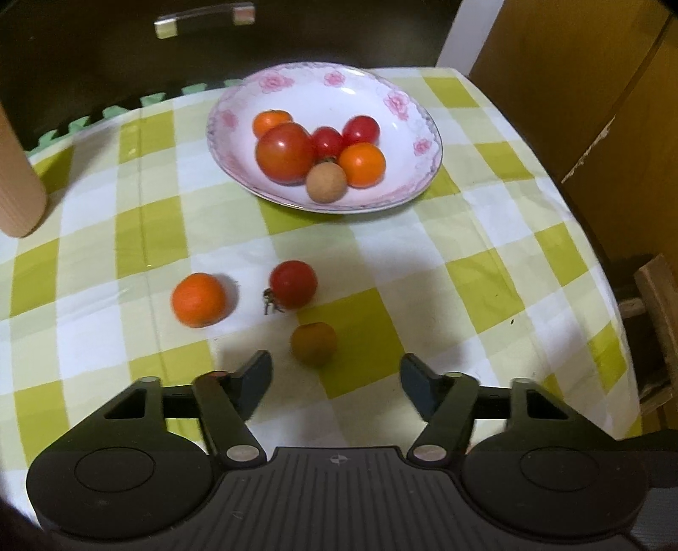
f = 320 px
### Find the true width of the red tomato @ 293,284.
1.1 in

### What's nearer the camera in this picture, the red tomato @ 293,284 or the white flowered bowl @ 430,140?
the red tomato

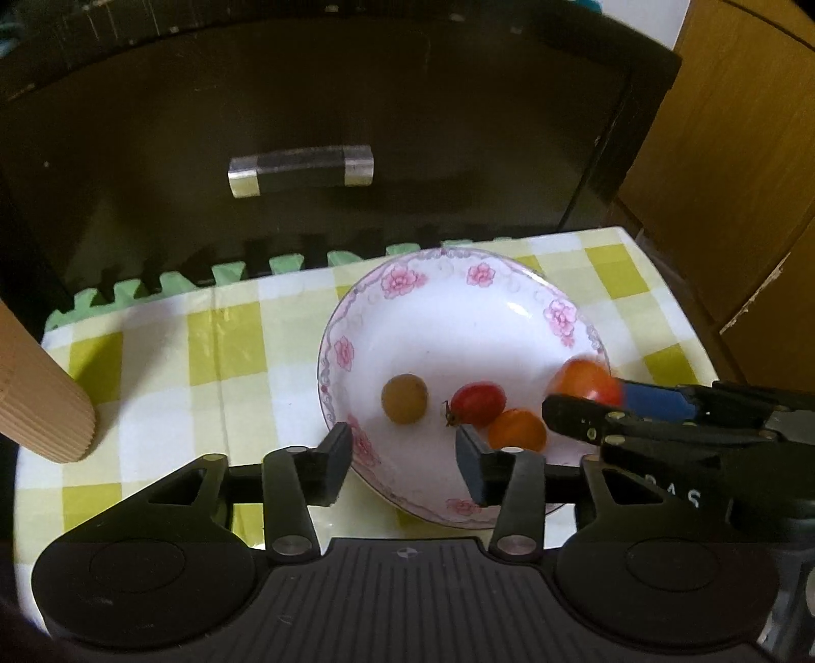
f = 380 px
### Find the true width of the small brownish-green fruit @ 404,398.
1.1 in

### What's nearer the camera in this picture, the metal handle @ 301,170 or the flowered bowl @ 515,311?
the metal handle

